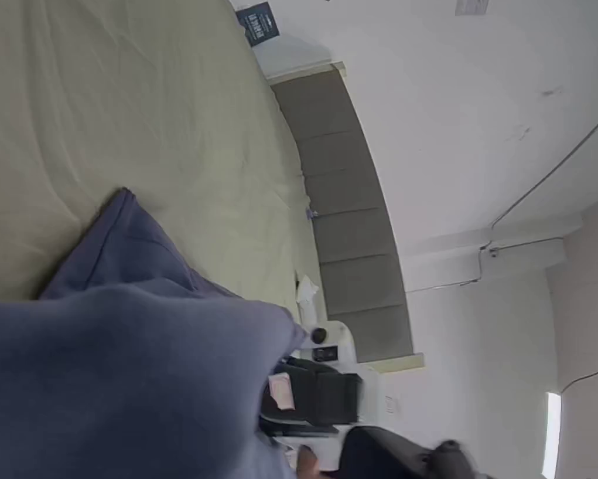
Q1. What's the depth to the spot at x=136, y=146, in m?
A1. 0.141m from the camera.

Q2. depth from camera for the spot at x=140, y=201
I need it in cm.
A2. 13.6cm from the camera.

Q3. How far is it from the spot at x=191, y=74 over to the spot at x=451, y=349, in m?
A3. approx 3.507m

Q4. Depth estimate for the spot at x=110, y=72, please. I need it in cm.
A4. Roughly 12.6cm from the viewpoint.

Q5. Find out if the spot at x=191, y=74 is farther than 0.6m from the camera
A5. no

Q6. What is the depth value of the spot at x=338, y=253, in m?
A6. It's roughly 1.077m from the lens.

